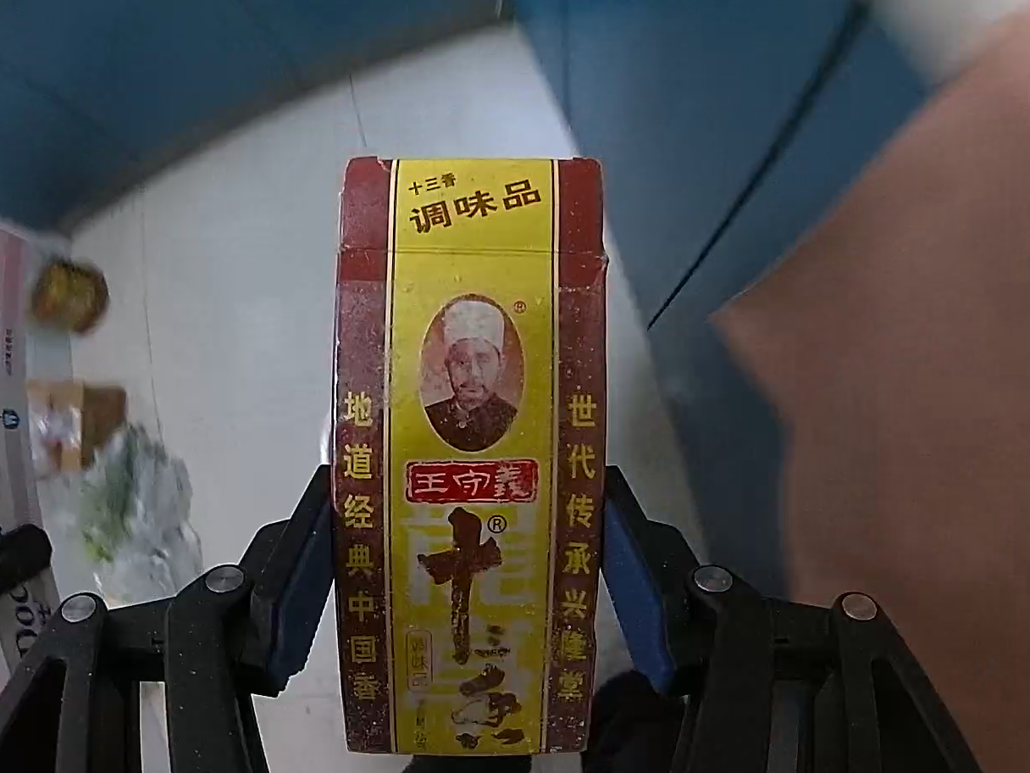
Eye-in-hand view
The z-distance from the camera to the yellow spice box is 108 millimeters.
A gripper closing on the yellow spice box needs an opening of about 57 millimeters.
